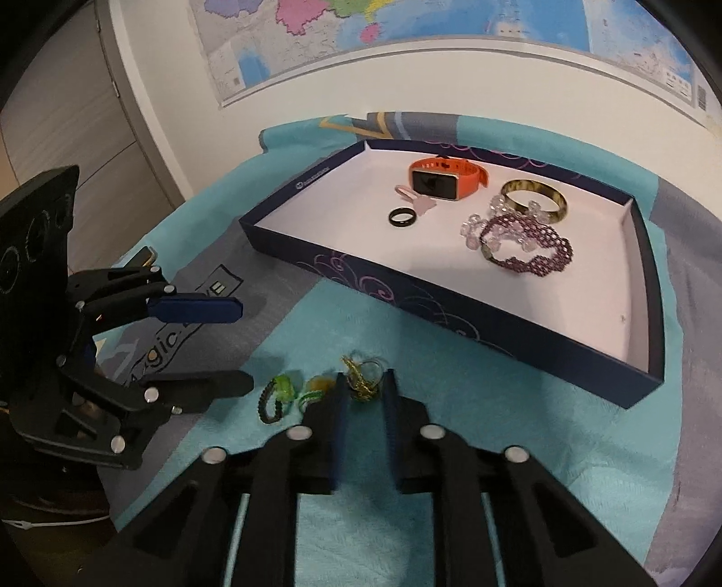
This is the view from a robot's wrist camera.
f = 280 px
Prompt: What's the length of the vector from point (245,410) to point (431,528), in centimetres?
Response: 10.9 centimetres

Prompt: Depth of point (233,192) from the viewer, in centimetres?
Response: 35.3 centimetres

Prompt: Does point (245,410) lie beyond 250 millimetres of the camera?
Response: no

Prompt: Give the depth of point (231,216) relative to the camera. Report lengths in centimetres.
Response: 29.4 centimetres

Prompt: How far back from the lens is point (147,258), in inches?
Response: 11.0 inches

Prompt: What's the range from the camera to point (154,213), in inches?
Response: 40.2 inches

